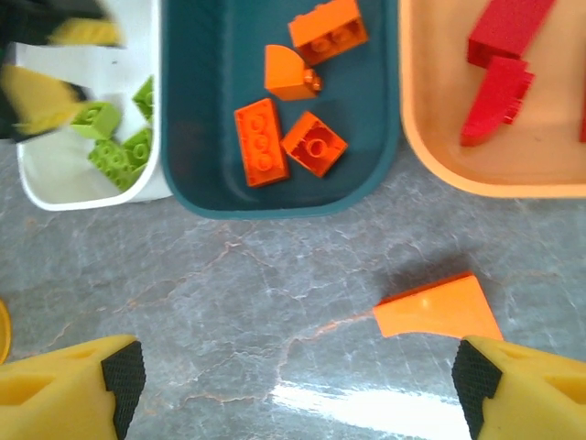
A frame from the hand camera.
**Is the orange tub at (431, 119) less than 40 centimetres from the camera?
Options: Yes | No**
Yes

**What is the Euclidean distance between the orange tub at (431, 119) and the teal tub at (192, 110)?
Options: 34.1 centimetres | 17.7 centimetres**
17.7 centimetres

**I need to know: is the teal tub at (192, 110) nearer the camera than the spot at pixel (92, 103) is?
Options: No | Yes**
Yes

